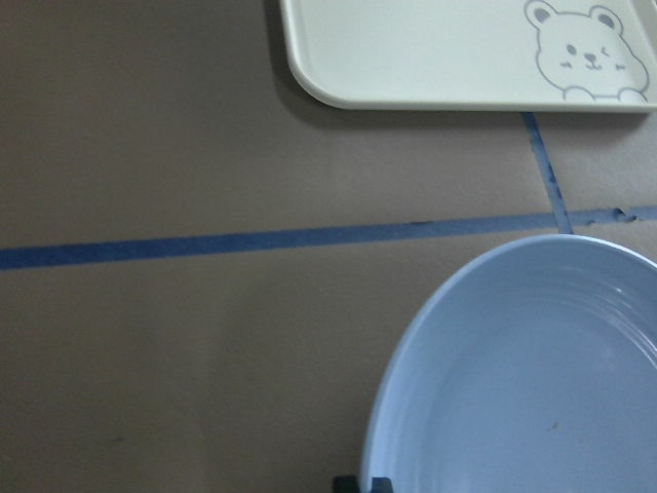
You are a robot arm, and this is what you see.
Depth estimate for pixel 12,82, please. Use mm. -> Around 237 millimeters.
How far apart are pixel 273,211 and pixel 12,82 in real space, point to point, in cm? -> The distance is about 14.4 centimeters.
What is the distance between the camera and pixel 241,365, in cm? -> It's 21.9 centimeters away.
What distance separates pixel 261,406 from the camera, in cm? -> It's about 21.6 centimeters away.
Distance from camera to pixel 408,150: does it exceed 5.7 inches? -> yep
